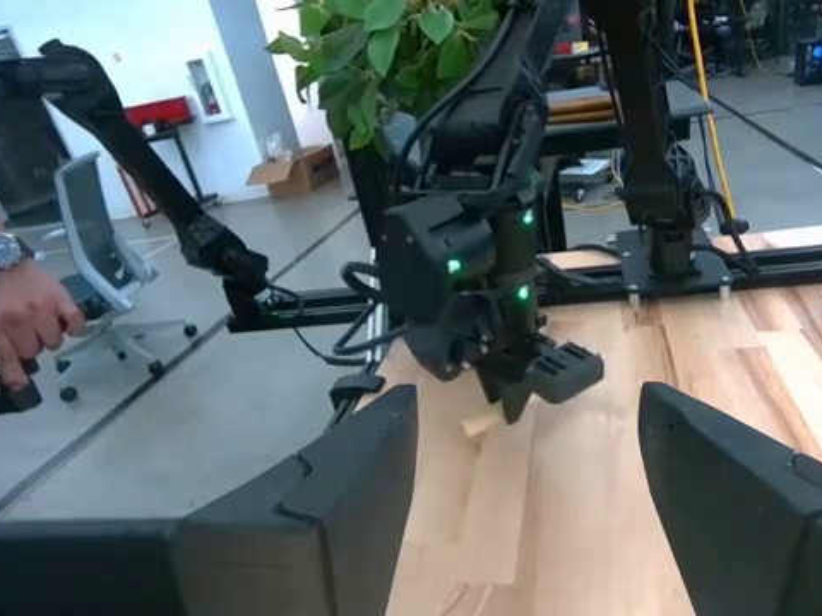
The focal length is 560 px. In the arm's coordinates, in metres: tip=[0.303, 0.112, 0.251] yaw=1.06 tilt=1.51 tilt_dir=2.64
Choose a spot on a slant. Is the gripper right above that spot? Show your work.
Slant: at (482, 421)
Going straight down, the gripper lands: below the image
Error right in the image ≈ -0.052 m
Error up in the image ≈ 0.353 m
Image right, in the arm's axes = (cos(yaw), sin(yaw)) = (cos(1.06), sin(1.06)) = (0.489, 0.872)
Image up, in the arm's axes = (-sin(yaw), cos(yaw)) = (-0.872, 0.489)
Move = error right × image right + error up × image up = -0.052 × (0.489, 0.872) + 0.353 × (-0.872, 0.489) = (-0.333, 0.127) m
New position = tip + move = (0.303, 0.112) + (-0.333, 0.127) = (-0.030, 0.239) m
Distance to move = √((-0.333)² + 0.127²) = 0.356 m
Lined up (within 0.02 m)? 0.356 ≥ 0.02, so no
